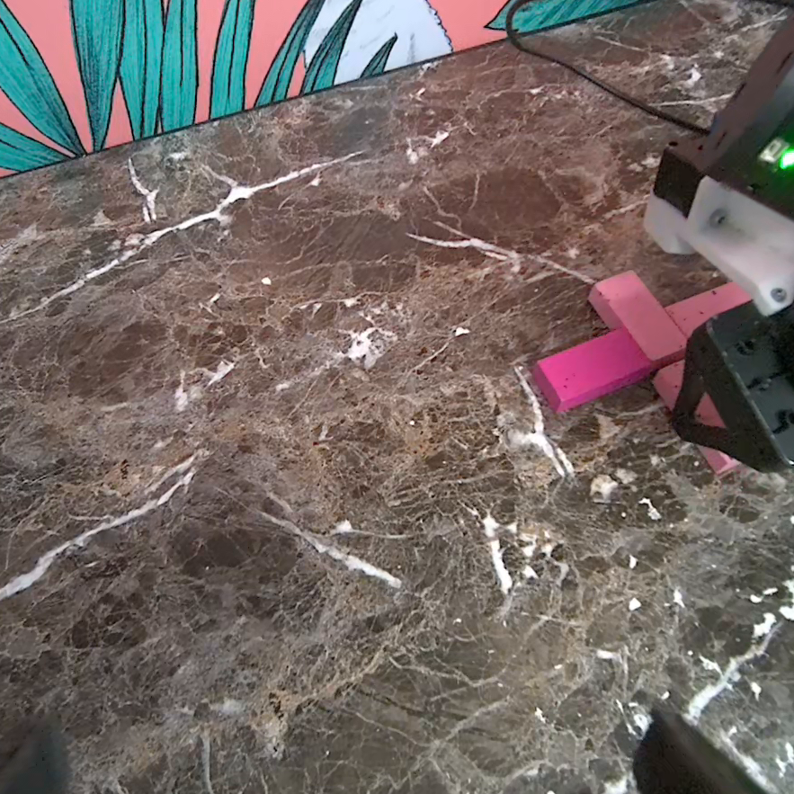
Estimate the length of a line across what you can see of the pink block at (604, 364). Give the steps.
Physical size ≈ 6.4 cm
Endpoints: (541, 390), (639, 350)
Size in the image = √((639 − 541)² + (390 − 350)²) = 106 px
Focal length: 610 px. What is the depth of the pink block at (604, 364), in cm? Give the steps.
Depth = focal length × physical size / size in the image = 610 × 6.4 / 106 = 36.8 cm
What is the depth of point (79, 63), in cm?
46.9
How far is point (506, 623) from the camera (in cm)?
30.2
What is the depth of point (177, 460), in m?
0.354
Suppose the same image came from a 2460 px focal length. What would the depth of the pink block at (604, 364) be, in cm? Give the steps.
Depth = focal length × physical size / size in the image = 2460 × 6.4 / 106 = 148.5 cm
